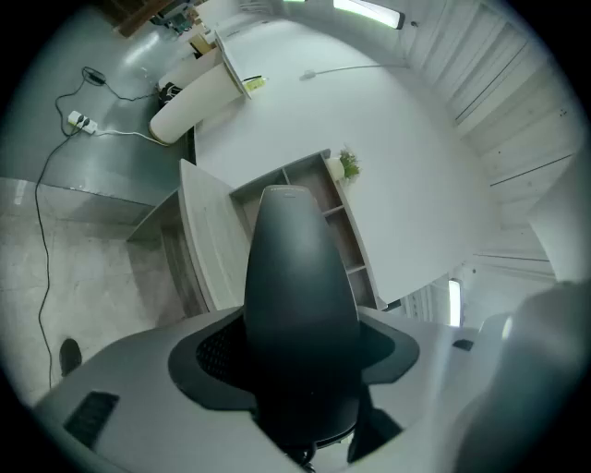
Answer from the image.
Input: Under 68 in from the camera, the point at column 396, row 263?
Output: yes
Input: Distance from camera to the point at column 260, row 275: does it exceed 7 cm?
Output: yes
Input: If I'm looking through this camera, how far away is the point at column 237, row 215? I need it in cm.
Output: around 74.4 cm
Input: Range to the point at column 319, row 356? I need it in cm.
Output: around 7.0 cm
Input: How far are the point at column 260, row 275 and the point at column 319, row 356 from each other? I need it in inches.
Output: around 2.5 in
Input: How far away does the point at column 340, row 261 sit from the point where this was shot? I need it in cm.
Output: around 9.9 cm
